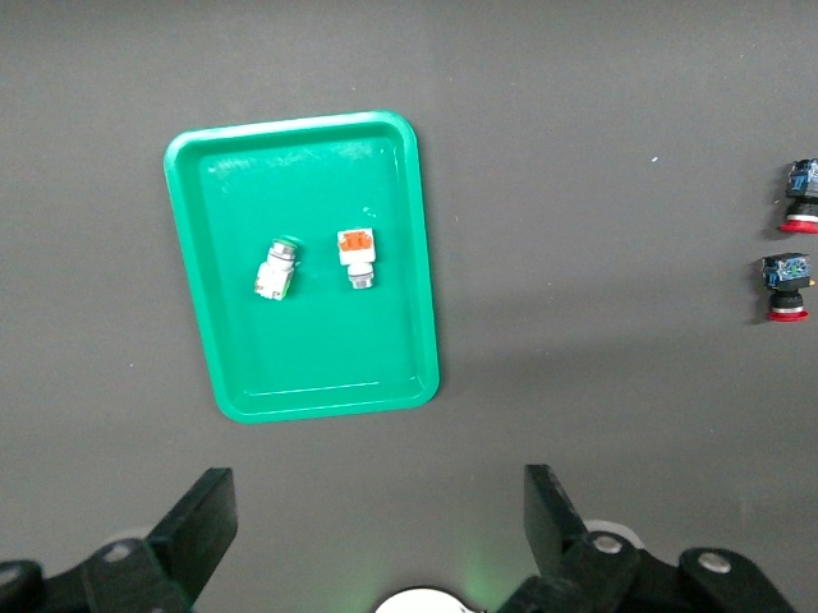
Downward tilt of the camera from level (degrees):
75
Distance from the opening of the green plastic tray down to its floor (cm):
2.9
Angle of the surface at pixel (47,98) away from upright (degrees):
90
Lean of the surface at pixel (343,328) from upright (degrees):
89
